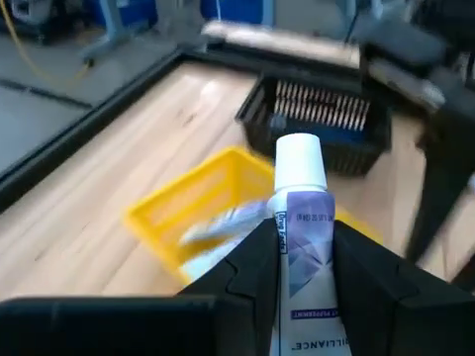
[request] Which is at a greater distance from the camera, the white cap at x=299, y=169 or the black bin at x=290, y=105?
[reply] The black bin sits farther back.
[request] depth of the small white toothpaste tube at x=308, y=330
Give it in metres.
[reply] Looks like 0.084 metres.
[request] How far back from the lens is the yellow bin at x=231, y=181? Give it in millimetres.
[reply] The yellow bin at x=231, y=181 sits about 288 millimetres away.
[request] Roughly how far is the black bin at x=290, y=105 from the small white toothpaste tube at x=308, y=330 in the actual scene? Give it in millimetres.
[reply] I'd say 348 millimetres.
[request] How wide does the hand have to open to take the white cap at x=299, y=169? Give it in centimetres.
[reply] I'd put it at 1.5 centimetres.
